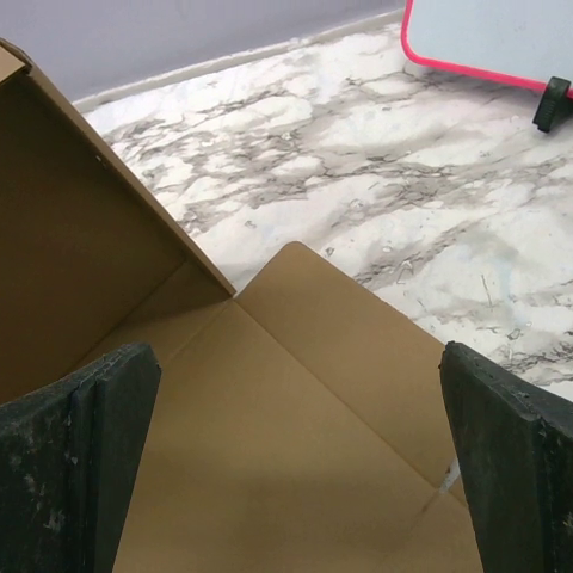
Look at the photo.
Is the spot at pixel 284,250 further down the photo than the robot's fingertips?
No.
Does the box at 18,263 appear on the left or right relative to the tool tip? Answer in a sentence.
The side of the gripper that the box at 18,263 is on is the left.
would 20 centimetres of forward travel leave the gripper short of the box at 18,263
No
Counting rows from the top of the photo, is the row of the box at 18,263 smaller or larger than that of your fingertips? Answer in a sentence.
The row number is smaller for the box at 18,263.
